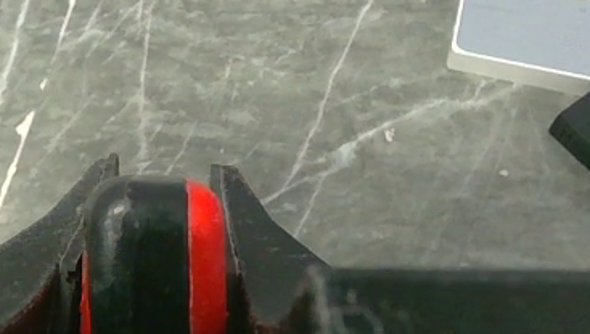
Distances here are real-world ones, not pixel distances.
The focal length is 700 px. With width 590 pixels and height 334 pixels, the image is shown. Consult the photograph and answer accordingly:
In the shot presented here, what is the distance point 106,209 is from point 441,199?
0.400m

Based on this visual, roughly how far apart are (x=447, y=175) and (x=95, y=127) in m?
0.247

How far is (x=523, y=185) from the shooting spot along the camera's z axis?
479mm

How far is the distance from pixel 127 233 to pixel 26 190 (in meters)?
0.419

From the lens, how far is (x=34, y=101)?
1.653 feet

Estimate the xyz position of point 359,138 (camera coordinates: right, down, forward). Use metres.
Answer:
(0.042, -0.020, 0.492)

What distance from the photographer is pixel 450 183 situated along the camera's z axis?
0.479 metres

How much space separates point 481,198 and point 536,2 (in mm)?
151

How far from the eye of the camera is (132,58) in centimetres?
52.0

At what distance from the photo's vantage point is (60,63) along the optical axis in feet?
1.701

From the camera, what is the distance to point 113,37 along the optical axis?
1.732ft

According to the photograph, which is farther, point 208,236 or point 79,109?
point 79,109

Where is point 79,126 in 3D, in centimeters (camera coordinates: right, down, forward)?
(-15.8, -3.0, 49.6)

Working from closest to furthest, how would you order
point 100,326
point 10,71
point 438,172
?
point 100,326 < point 438,172 < point 10,71

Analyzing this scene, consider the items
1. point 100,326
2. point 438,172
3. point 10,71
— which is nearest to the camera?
point 100,326

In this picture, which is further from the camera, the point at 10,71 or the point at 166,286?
the point at 10,71

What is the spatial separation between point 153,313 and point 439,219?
0.394 metres

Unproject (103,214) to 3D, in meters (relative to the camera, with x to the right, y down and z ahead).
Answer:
(-0.026, 0.006, 0.092)

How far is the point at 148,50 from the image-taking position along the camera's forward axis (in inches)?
20.58

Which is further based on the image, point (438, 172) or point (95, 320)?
point (438, 172)

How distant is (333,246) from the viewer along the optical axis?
1.512 ft

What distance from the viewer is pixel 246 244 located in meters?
0.098

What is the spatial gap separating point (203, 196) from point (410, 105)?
1.377ft
